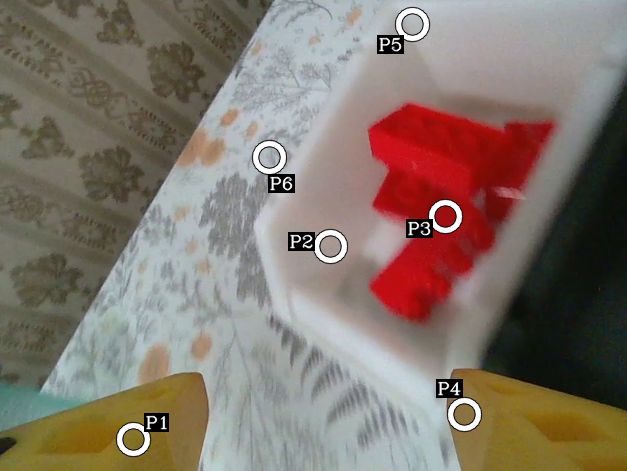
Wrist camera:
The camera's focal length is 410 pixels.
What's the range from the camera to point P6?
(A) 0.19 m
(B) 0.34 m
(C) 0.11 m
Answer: B
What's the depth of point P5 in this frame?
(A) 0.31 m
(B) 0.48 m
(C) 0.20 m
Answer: C
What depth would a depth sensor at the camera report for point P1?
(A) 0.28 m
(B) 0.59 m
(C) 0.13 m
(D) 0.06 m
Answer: D
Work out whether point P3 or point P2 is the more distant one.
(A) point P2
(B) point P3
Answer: A
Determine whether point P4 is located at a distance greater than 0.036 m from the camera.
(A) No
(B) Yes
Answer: B
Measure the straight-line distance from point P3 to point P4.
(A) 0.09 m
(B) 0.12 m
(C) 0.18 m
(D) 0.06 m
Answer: B
